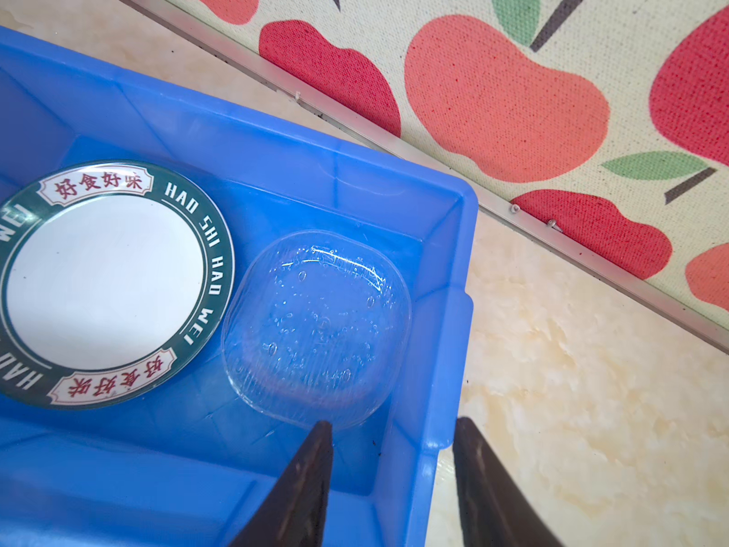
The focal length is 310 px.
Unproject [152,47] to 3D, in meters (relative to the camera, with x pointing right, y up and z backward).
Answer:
(-0.218, 0.220, -0.331)

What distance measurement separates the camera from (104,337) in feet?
0.846

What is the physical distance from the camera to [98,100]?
24.3cm

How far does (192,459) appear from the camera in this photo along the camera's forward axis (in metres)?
0.253

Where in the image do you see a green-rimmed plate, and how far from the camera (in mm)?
(102,279), 266 mm

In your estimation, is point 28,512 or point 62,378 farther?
point 62,378

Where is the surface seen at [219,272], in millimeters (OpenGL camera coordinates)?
(-119, 2, -268)

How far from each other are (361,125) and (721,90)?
0.301m

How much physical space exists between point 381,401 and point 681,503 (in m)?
0.309

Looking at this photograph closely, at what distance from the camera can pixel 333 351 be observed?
0.888ft

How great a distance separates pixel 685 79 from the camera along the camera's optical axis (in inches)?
7.06

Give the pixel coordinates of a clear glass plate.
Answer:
(320, 326)

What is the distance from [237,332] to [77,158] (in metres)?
0.204

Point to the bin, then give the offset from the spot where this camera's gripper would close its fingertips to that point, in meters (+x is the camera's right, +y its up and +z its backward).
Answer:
(443, 365), offset (0.042, -0.006, -0.093)

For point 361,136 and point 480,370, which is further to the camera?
point 361,136

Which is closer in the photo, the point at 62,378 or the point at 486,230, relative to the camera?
the point at 62,378

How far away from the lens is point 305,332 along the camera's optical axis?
0.896 ft

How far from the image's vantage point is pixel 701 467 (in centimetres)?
28.2

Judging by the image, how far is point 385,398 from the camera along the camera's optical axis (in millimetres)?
264

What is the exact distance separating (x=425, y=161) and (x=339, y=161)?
0.161 meters
